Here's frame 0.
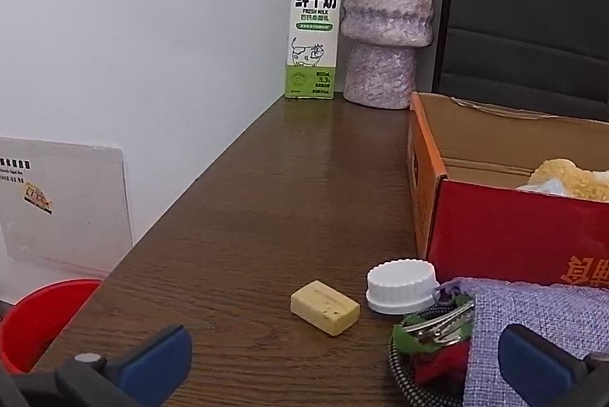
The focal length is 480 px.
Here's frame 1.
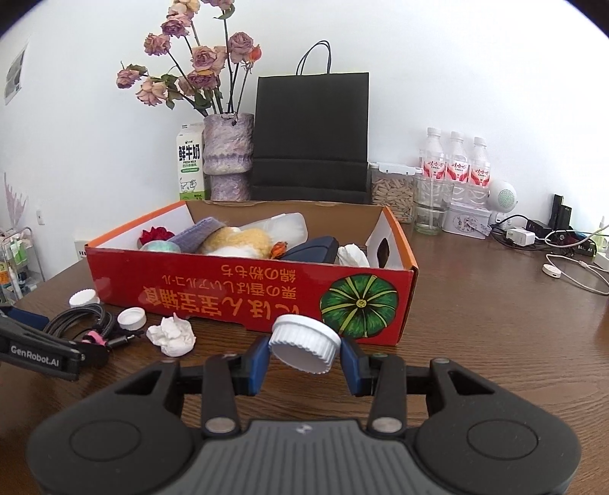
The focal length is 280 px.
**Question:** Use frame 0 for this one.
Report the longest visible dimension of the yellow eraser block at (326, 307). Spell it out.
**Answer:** four centimetres

